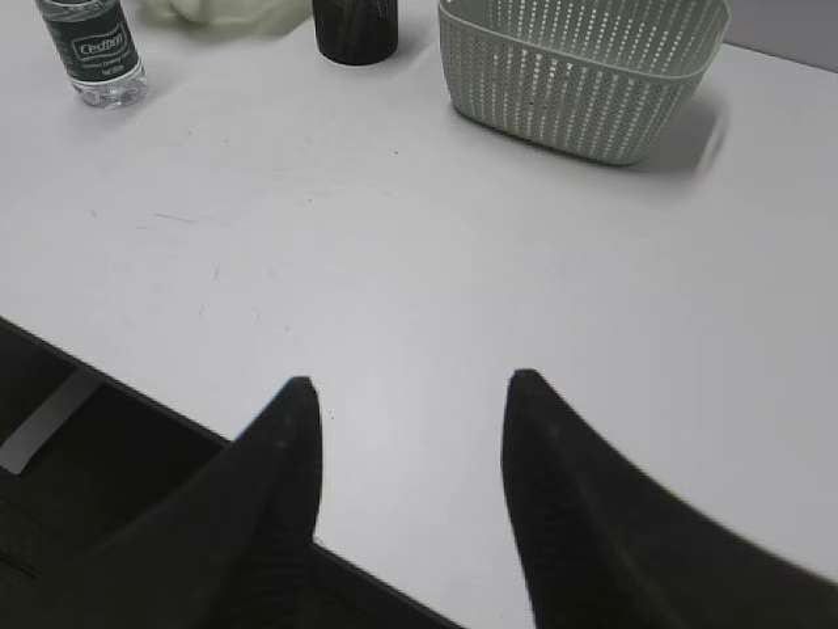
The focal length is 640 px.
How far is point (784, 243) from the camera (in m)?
0.466
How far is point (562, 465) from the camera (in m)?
0.087
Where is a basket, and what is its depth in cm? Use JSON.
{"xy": [583, 67], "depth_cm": 45.5}
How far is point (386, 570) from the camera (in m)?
0.323
